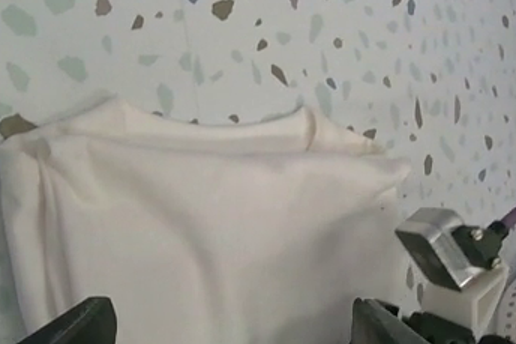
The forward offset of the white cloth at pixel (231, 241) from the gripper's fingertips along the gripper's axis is twelve centimetres.
